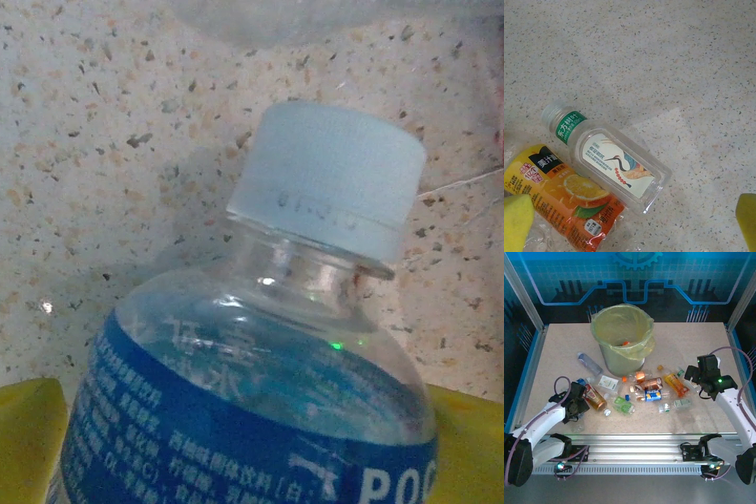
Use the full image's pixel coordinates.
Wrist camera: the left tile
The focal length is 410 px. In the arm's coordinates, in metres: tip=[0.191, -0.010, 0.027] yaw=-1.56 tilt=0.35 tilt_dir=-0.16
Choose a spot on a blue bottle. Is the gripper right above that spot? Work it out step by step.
Blue bottle: pixel (253, 420)
Where the gripper would land: (223, 368)
Offset right in the picture ≈ 0.001 m
Offset up in the picture ≈ 0.016 m, ignoring height (the point only appears below the landing spot because of the viewpoint)
Picture right, in the arm's axes = (cos(yaw), sin(yaw)) = (cos(-1.56), sin(-1.56)) = (0.011, -1.000)
Picture up, in the arm's axes = (-sin(yaw), cos(yaw)) = (1.000, 0.011)
Move = offset right * picture right + offset up * picture up = 0.001 * (0.011, -1.000) + 0.016 * (1.000, 0.011) = (0.016, -0.001) m
New position = tip + move = (0.191, -0.010) + (0.016, -0.001) = (0.207, -0.011) m
Length of the move = sqrt(0.016^2 + (-0.001)^2) = 0.016 m
Lined up (within 0.02 m)? 0.016 < 0.02, so yes
